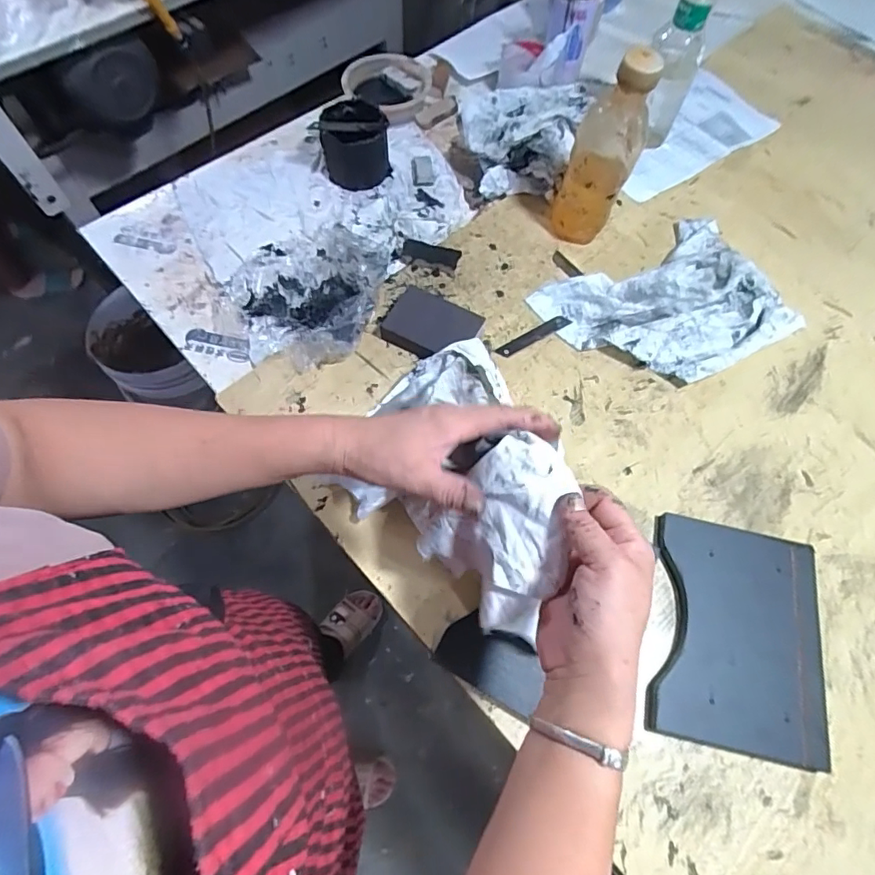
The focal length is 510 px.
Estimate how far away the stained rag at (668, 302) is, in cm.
60.3
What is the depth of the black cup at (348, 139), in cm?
69.1
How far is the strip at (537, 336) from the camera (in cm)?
60.3
